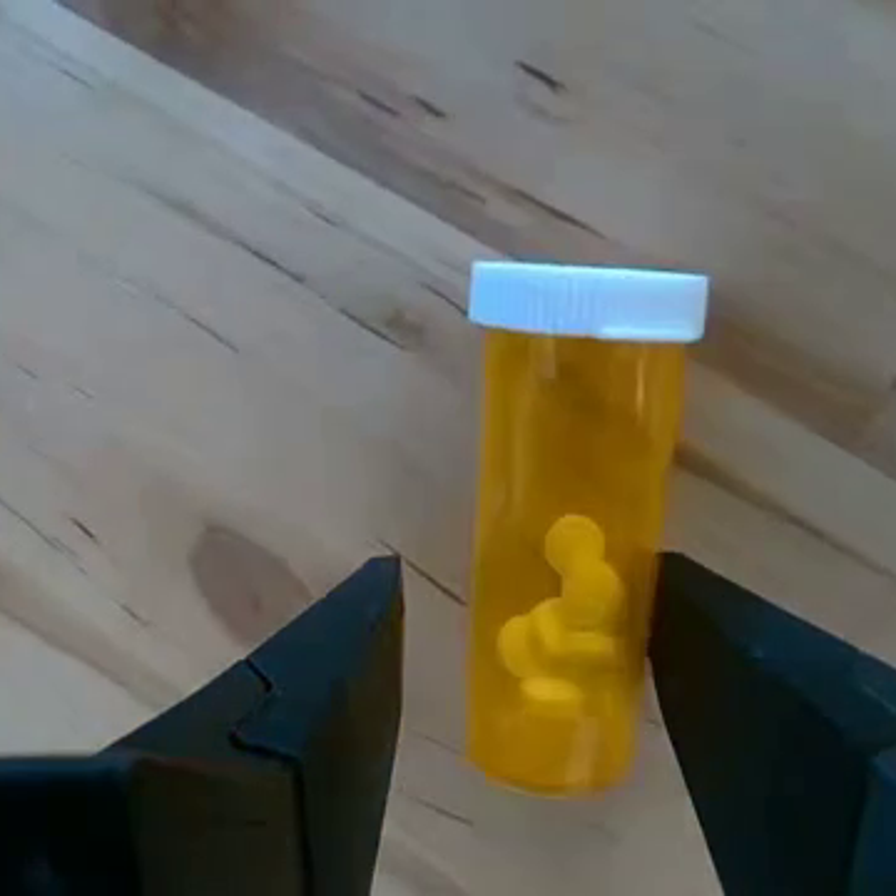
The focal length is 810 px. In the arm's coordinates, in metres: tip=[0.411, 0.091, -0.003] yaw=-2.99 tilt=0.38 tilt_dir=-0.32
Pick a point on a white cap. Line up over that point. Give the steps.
White cap: at (588, 304)
Spot straight below the gripper: (540, 584)
Error right in the picture ~ 0.009 m
Error up in the picture ~ 0.037 m
Picture right, in the arm's axes = (cos(yaw), sin(yaw)) = (cos(-2.99), sin(-2.99)) = (-0.989, -0.151)
Picture up, in the arm's axes = (-sin(yaw), cos(yaw)) = (0.151, -0.989)
Move = error right * picture right + error up * picture up = 0.009 * (-0.989, -0.151) + 0.037 * (0.151, -0.989) = (-0.003, -0.038) m
Goal = tip + move = (0.411, 0.091) + (-0.003, -0.038) = (0.408, 0.053) m
Length of the move = sqrt((-0.003)**2 + (-0.038)**2) = 0.038 m
Lined up already (within 0.02 m)? 0.038 >= 0.02, so no
